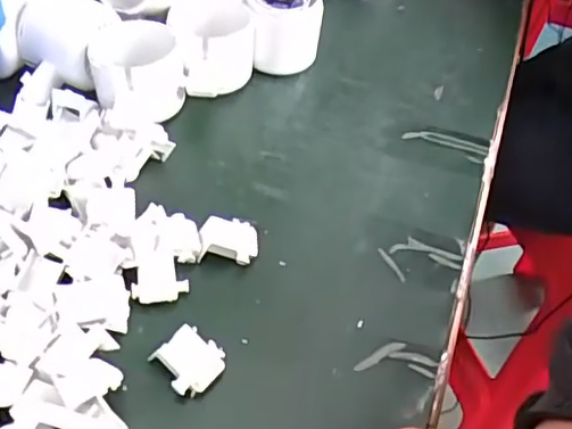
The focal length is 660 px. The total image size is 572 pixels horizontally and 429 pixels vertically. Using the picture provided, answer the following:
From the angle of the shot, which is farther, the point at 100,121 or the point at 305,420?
the point at 100,121

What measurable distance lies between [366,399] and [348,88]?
25.7 centimetres

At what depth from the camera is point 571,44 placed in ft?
3.072

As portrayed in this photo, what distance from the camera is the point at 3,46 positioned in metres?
0.436

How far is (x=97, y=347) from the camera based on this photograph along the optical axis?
0.316m

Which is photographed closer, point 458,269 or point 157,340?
point 157,340

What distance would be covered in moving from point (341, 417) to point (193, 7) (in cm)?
29.5

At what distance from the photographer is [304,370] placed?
0.330 meters

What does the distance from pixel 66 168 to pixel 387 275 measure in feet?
0.642

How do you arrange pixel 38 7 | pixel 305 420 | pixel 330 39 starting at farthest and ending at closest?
1. pixel 330 39
2. pixel 38 7
3. pixel 305 420

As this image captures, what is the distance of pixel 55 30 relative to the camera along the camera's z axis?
43.5cm

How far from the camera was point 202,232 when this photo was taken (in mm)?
373

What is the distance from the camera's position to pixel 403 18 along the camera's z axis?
0.586 metres

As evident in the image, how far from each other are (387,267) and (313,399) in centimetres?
9.5

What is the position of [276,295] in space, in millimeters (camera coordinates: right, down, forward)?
(-5, 44, 358)

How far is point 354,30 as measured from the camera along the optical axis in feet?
1.806

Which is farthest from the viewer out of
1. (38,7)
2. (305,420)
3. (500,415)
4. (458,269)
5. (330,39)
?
(500,415)

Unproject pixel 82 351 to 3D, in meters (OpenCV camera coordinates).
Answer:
(-0.097, 0.065, 0.311)

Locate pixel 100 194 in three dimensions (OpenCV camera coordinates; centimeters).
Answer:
(-10.5, -1.1, 37.2)

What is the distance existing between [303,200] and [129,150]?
0.112m

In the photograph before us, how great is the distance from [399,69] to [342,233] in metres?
0.181

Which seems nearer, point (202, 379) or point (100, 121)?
point (202, 379)

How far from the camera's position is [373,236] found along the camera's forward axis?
0.394m
